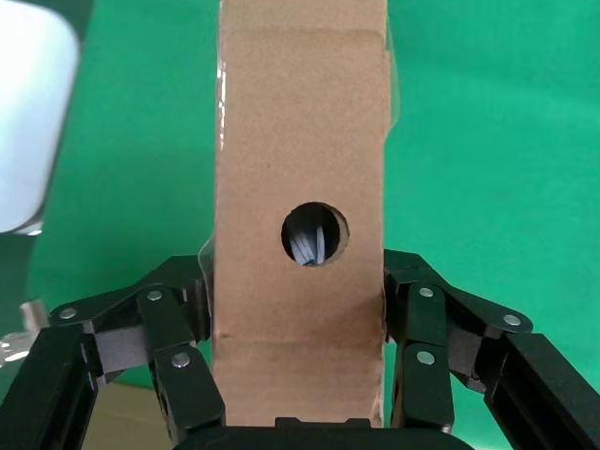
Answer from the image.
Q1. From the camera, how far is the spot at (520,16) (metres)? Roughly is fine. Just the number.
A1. 0.44

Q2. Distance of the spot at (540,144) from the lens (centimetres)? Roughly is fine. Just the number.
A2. 43

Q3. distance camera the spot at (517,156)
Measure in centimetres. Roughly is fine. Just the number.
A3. 43

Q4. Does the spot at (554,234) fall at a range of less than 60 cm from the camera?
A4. yes

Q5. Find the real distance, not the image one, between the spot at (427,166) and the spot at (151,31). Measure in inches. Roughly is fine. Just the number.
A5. 12

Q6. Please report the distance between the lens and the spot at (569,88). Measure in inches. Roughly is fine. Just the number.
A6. 17

